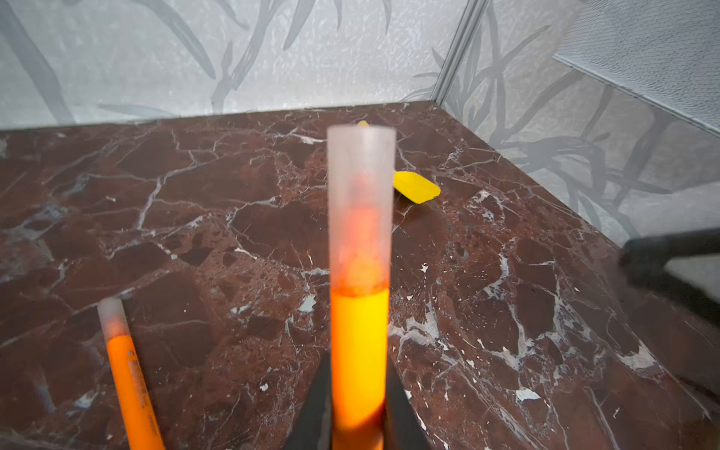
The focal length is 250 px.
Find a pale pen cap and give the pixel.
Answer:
(360, 203)

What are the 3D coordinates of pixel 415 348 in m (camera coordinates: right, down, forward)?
(0.059, 0.122, 0.263)

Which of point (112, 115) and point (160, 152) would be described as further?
point (112, 115)

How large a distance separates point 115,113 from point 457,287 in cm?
56.7

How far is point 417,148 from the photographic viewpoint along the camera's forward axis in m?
0.529

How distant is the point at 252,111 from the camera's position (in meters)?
0.500

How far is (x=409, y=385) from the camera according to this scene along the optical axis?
23.9 centimetres

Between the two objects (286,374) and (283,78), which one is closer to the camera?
(286,374)

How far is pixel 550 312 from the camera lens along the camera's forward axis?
1.096ft

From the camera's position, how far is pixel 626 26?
0.403m

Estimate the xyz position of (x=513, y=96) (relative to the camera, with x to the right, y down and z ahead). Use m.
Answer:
(0.379, -0.293, 0.621)

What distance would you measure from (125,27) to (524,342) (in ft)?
2.112

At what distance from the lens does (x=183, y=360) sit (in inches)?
8.36

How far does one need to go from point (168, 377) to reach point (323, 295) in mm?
142

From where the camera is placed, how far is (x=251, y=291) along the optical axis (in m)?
0.262

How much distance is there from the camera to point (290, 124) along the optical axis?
18.71 inches

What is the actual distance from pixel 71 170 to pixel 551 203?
0.767m

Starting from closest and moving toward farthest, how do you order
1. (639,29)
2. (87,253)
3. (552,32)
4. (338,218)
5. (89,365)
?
1. (338,218)
2. (89,365)
3. (87,253)
4. (639,29)
5. (552,32)
